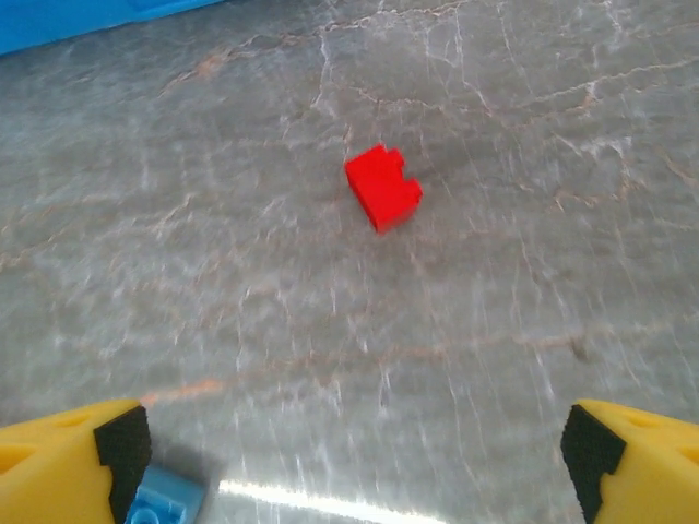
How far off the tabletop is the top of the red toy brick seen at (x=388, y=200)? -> around 3.1 cm
